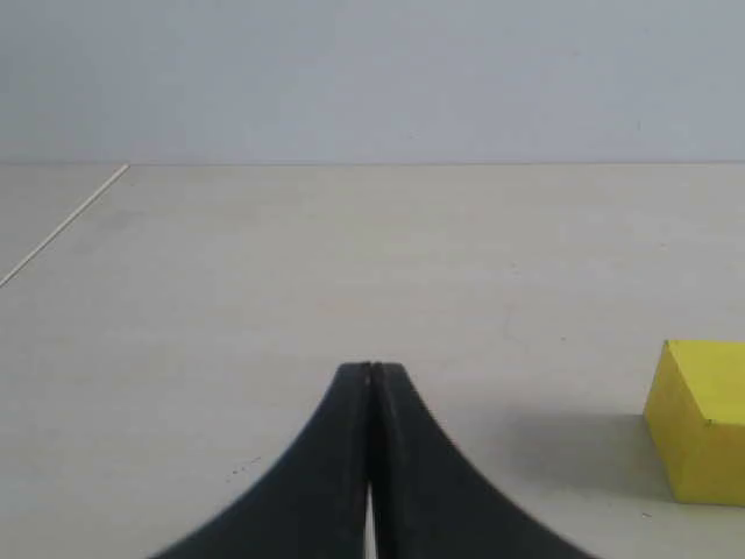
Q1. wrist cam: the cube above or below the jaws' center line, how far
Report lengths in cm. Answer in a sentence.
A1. Aligning the fingers with the cube, as seen in the wrist camera, takes a vertical move of 9.7 centimetres down.

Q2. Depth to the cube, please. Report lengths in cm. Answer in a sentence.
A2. The cube sits 27.1 centimetres from the camera.

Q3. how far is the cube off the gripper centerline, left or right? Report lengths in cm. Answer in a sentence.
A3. Centering the tool tip on the cube calls for a sideways translation of 15.4 centimetres right.

